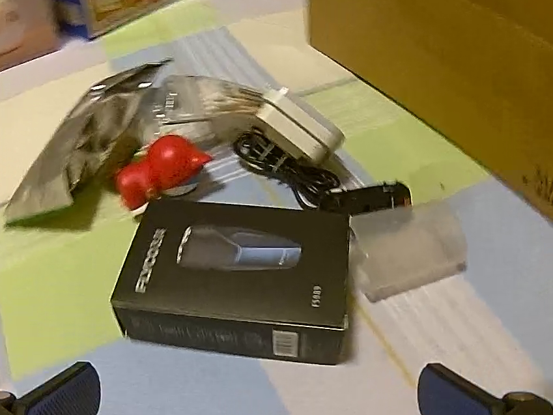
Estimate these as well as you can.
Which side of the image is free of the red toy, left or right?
Right

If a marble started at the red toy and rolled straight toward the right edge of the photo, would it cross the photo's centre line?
Yes

